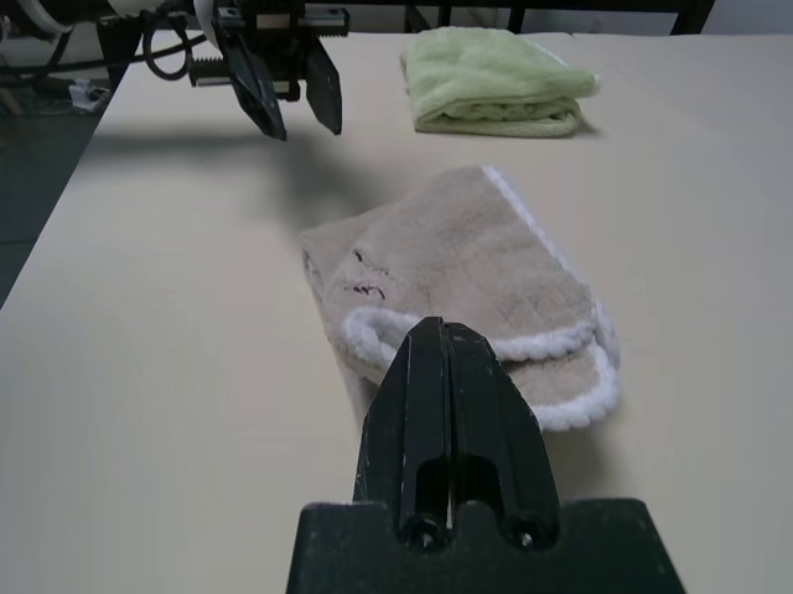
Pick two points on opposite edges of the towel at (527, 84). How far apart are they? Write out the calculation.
Real span ~ 17.9 cm
Edge pixels: (405, 77), (596, 88)
Span in the image = sqrt((596 - 405)**2 + (88 - 77)**2) = 191 px
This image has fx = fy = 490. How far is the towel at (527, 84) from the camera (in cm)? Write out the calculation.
Depth = focal length * real span / span in the image = 490 * 17.9 / 191 = 45.9 cm
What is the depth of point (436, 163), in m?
0.38
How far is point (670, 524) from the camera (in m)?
0.19
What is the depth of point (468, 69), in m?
0.45
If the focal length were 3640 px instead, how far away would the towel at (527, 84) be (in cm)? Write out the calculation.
Depth = focal length * real span / span in the image = 3640 * 17.9 / 191 = 341.1 cm
